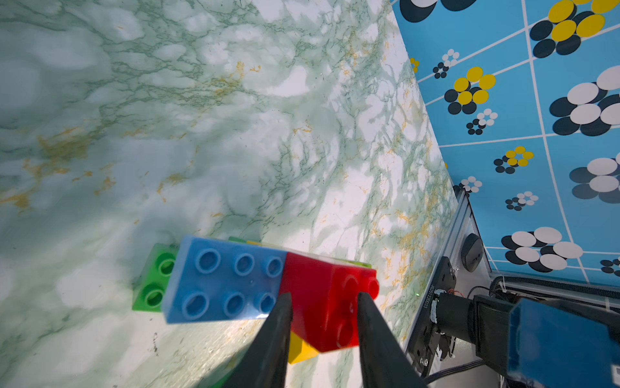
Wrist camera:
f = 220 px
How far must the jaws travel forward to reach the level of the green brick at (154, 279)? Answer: 27mm
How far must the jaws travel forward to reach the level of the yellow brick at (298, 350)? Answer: 50mm
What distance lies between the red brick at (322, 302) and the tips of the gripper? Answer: 8mm
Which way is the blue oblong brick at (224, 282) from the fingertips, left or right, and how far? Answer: Left: 41mm
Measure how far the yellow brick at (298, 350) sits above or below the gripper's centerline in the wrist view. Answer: Down: 129mm
